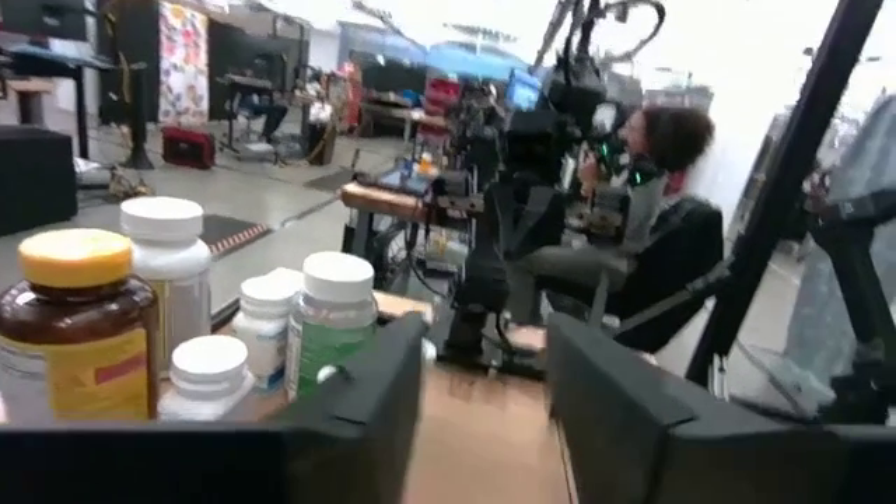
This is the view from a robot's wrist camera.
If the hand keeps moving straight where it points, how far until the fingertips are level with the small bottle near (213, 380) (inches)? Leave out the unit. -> 4.4
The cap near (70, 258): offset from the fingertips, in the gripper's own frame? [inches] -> left by 8.0, down by 0.9 and forward by 4.5
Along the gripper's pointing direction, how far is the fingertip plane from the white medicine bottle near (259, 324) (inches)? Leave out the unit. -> 7.9
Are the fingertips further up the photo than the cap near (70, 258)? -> No.
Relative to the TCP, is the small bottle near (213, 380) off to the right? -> No.
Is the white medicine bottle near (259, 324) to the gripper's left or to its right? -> left
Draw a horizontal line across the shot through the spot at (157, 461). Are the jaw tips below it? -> No.
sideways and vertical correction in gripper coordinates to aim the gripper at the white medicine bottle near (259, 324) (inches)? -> left by 6.0 and down by 4.2
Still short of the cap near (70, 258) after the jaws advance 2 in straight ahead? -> Yes.
